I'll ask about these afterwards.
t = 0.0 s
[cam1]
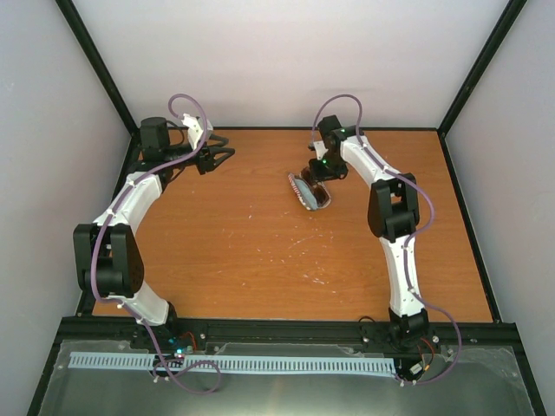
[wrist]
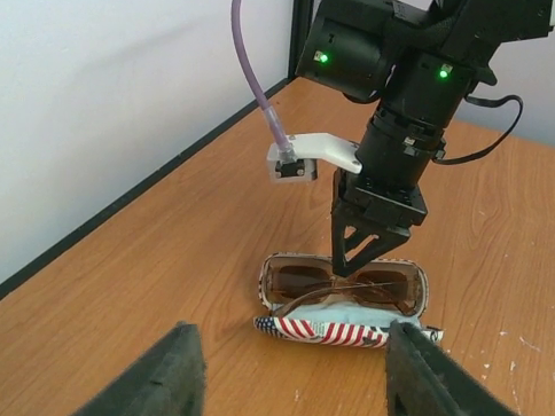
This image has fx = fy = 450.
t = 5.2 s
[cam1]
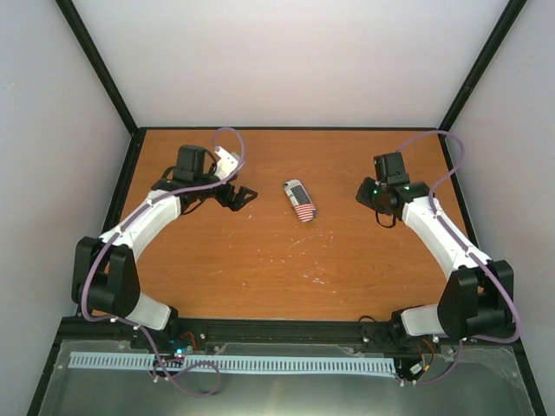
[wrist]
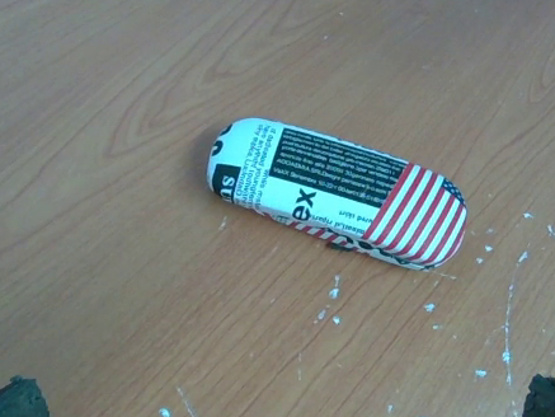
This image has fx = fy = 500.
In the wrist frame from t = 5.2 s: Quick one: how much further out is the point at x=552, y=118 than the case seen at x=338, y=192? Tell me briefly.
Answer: It's 11.3 centimetres deeper.
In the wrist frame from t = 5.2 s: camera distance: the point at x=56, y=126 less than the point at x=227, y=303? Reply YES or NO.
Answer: NO
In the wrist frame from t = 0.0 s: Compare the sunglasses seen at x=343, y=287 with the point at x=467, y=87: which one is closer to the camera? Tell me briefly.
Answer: The point at x=467, y=87.
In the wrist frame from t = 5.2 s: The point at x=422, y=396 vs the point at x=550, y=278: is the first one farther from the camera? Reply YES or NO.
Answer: NO
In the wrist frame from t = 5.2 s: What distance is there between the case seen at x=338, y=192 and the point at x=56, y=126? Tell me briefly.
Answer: The distance is about 19.0 centimetres.
